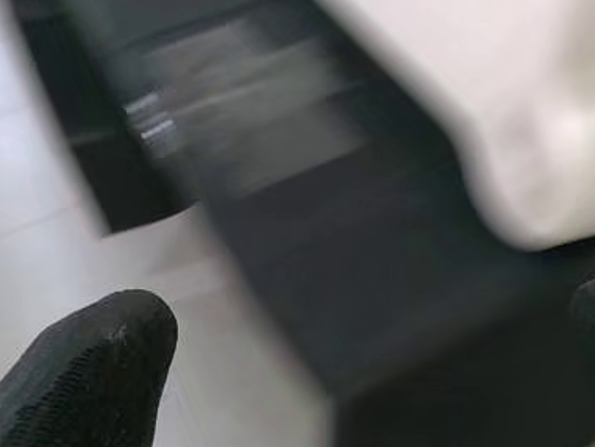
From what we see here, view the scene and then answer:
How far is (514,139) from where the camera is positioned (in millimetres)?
212

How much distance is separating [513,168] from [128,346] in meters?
0.16

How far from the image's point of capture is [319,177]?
253 millimetres

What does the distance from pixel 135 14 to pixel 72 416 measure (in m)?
0.36

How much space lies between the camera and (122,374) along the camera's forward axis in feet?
0.27

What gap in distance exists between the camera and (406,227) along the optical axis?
23.0 cm

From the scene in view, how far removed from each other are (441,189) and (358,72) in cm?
9.2

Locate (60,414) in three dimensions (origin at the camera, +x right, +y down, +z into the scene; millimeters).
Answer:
(-25, 21, 71)

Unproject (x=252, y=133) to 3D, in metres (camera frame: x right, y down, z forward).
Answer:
(-0.019, -0.039, 0.285)

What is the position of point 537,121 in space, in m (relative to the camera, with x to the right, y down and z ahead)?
(0.076, -0.032, 0.200)

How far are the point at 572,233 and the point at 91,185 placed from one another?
2.521ft

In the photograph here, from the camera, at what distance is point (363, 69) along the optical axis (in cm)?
30.6

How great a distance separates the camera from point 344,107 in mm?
287

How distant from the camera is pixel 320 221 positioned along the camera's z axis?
23.7cm

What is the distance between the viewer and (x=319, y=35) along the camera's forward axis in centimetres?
33.9

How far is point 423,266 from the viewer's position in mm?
217

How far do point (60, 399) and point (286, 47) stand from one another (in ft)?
0.94
